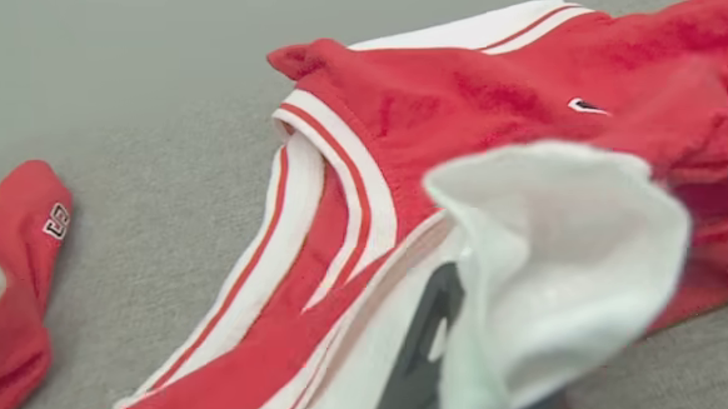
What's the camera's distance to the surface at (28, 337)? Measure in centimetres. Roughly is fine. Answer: 23 cm
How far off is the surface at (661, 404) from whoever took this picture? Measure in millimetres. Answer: 148 mm
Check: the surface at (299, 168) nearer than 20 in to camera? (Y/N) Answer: Y
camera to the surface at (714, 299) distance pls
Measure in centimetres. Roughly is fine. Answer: 16 cm
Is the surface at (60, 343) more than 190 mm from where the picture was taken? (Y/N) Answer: Y
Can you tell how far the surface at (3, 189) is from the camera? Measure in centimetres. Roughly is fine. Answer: 34 cm
